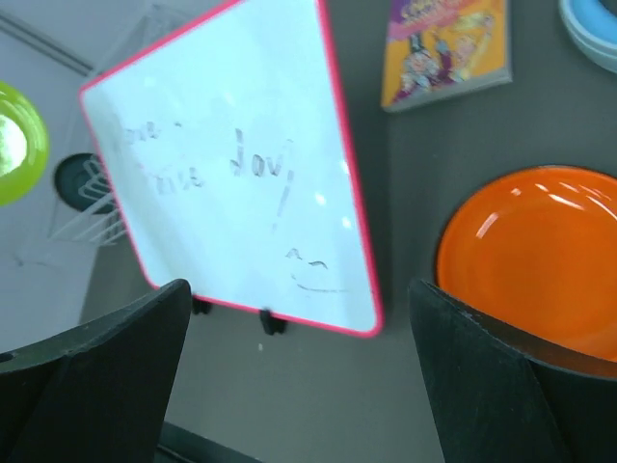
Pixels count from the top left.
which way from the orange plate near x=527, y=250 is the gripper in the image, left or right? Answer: Left
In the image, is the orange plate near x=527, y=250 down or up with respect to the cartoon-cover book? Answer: Down
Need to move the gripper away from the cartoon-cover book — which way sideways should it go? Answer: Left
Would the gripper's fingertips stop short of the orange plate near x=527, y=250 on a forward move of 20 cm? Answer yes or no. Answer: No
